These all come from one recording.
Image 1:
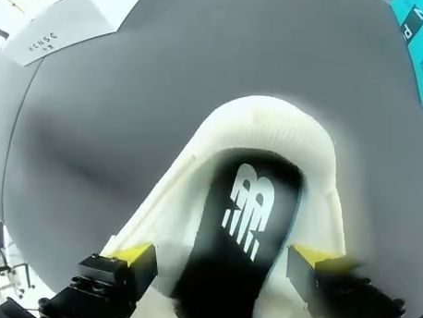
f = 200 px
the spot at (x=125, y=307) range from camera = 6.1 cm
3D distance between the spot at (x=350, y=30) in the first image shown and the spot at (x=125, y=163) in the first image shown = 32.1 cm
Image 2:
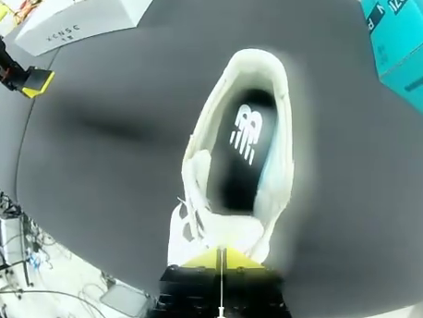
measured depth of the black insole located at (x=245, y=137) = 20.2 cm
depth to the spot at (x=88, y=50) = 29.0 cm
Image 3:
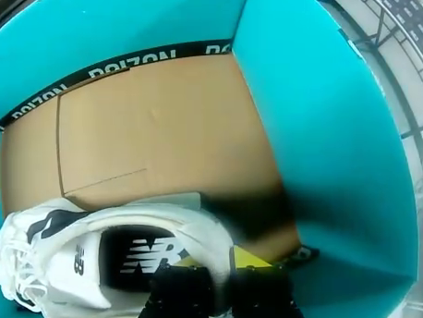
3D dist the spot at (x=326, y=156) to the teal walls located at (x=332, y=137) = 1.8 cm
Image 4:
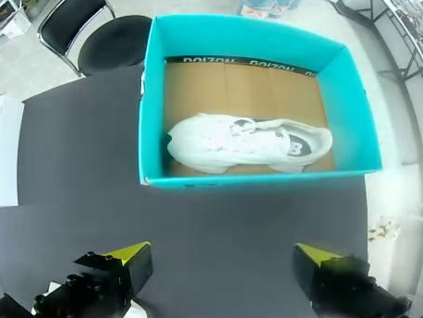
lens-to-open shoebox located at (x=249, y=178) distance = 22.7 cm
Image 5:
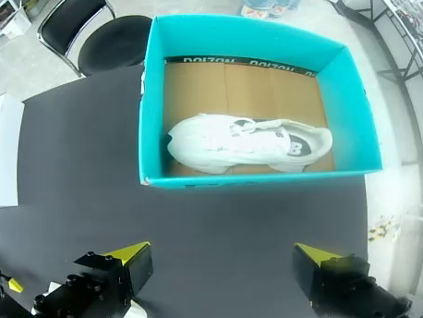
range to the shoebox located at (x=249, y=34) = 32.2 cm
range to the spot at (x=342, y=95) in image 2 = 23.2 cm
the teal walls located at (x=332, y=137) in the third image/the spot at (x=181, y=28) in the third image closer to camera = The teal walls located at (x=332, y=137) in the third image
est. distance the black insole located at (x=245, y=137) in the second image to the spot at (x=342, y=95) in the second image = 17.7 cm
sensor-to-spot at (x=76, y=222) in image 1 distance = 18.3 cm
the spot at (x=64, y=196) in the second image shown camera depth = 25.5 cm
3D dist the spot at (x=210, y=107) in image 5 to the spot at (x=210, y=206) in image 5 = 20.1 cm
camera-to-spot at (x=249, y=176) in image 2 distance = 20.7 cm
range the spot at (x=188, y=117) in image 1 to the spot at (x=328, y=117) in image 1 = 13.3 cm
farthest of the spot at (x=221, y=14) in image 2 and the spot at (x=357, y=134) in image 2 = The spot at (x=221, y=14) in image 2
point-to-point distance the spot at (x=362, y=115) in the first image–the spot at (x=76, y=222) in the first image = 33.9 cm
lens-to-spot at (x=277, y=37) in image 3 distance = 14.2 cm
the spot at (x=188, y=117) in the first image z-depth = 17.8 cm
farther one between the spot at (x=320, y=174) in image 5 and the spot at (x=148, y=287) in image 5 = The spot at (x=148, y=287) in image 5
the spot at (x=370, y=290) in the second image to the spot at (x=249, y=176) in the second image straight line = 29.9 cm
